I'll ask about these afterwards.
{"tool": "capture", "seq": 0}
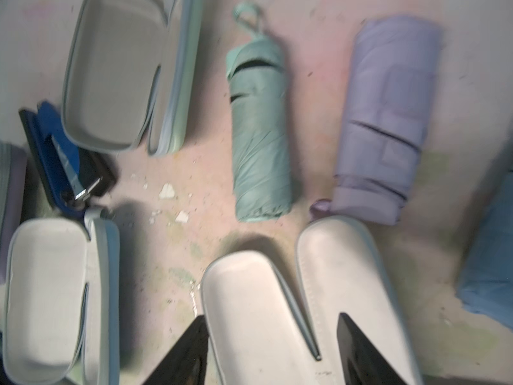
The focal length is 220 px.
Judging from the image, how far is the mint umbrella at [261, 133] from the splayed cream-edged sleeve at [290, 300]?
Approx. 15.0cm
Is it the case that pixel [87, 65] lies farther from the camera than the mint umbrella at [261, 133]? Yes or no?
Yes
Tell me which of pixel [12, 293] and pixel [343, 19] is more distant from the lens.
Pixel [12, 293]
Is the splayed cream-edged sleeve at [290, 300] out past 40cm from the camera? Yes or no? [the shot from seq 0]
No
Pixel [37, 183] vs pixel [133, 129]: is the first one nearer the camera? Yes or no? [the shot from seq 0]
No
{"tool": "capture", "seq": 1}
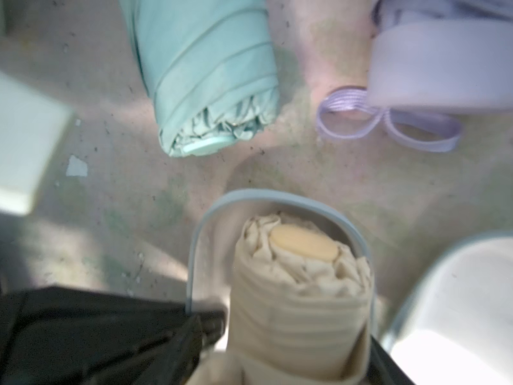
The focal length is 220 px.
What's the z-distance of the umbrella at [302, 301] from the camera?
Approx. 6.0cm
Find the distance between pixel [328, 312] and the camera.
Approx. 6.1cm
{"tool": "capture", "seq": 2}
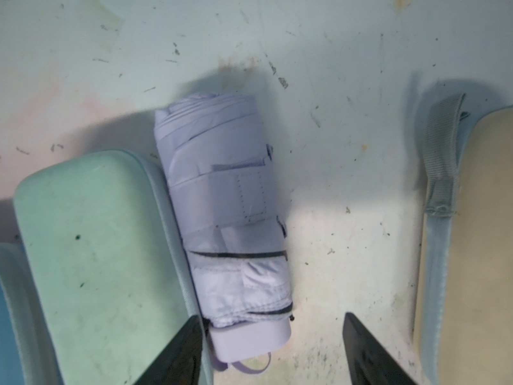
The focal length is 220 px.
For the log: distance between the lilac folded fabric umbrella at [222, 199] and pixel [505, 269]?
Approx. 16.9cm
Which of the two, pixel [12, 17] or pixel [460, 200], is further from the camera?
Pixel [12, 17]
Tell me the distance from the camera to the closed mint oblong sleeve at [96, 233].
Approx. 12.3cm
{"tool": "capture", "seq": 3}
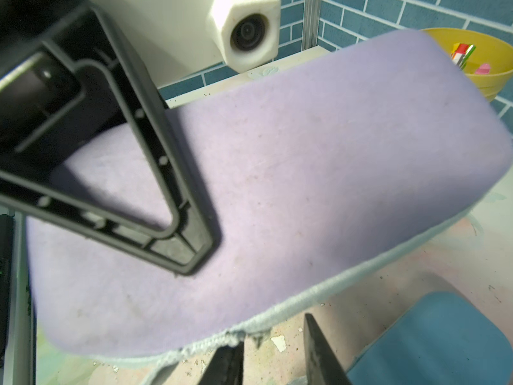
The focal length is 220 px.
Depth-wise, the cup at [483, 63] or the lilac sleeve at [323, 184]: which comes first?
The lilac sleeve
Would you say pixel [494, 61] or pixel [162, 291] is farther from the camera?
Pixel [494, 61]
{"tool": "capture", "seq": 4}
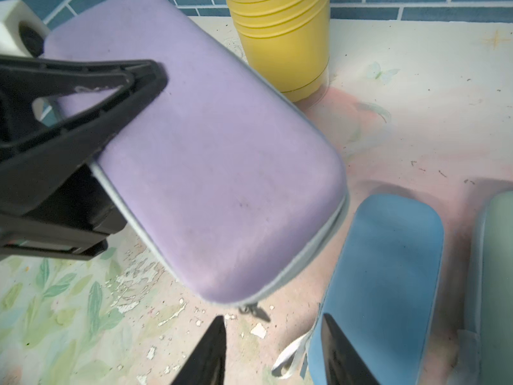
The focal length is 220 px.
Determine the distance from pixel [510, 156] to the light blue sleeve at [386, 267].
Approx. 19.8cm
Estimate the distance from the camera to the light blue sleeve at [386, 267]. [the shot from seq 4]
Approx. 18.1cm
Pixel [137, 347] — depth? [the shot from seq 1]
Approx. 8.3cm
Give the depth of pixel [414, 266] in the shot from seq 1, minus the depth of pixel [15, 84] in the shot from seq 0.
-26.3cm
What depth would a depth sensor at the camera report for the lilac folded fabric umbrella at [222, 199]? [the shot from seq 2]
Approx. 12.9cm
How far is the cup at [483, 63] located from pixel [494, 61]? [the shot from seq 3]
Approx. 1.0cm
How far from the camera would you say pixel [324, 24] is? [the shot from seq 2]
Approx. 16.4cm
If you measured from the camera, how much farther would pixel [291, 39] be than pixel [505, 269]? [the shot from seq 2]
Approx. 4.8cm
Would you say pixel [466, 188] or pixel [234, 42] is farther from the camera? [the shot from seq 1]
Pixel [466, 188]
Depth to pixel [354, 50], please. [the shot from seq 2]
Approx. 16.3cm
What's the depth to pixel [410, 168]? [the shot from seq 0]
Approx. 16.3cm
